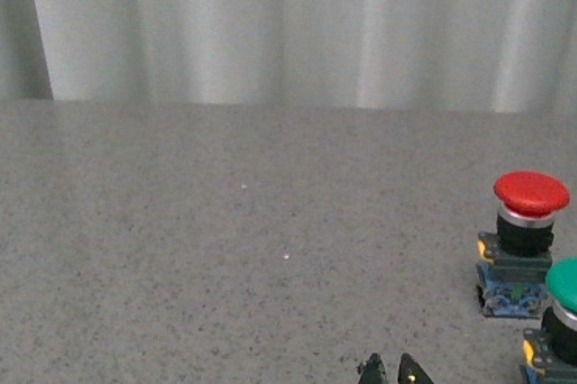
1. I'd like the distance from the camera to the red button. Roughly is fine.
31 cm, roughly.
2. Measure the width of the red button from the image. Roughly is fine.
About 3 cm across.
